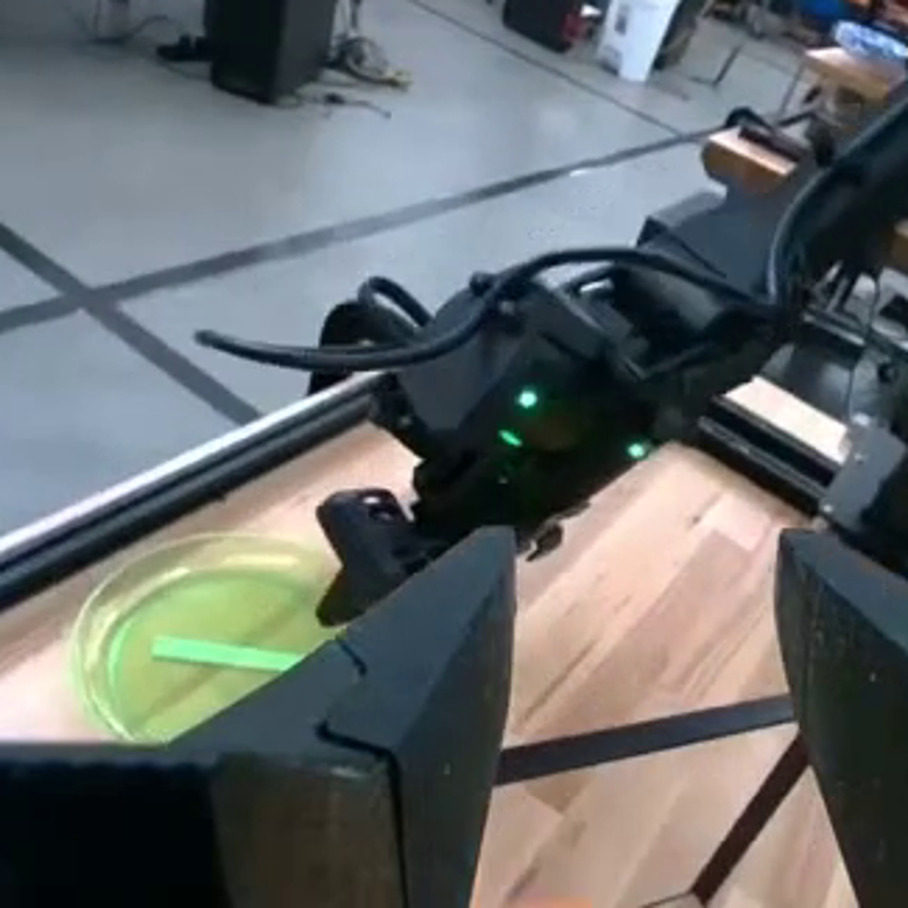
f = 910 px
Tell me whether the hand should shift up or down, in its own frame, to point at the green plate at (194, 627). Down.
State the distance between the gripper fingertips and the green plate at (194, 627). 0.438 metres.
